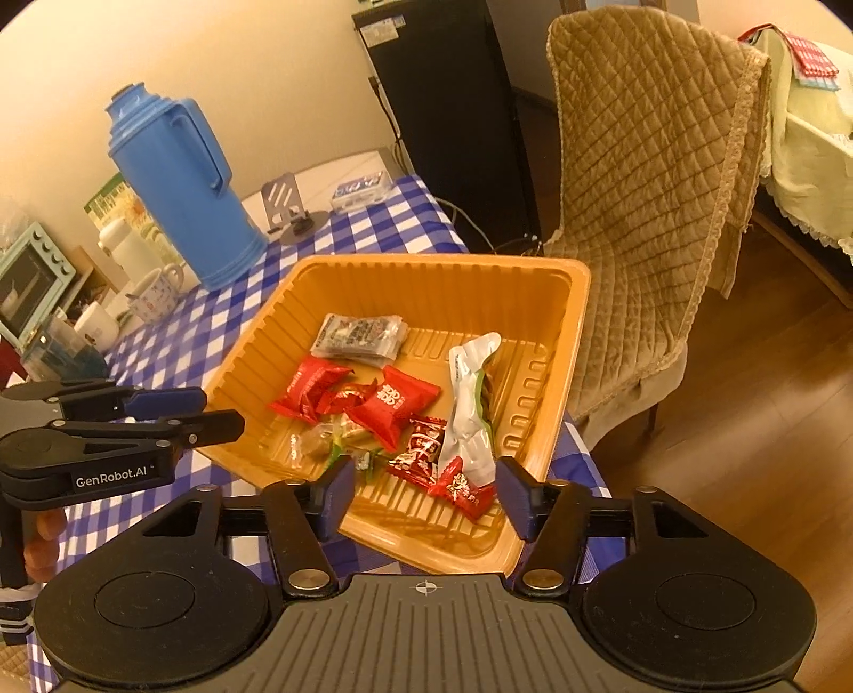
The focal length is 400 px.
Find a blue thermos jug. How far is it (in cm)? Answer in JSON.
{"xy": [164, 147], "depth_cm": 38.9}
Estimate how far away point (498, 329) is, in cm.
31.8
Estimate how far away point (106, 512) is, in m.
0.349
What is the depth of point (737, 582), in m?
0.045
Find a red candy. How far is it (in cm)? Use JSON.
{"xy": [315, 376], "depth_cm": 32.3}
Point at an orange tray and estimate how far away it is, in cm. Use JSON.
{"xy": [451, 299], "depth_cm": 32.0}
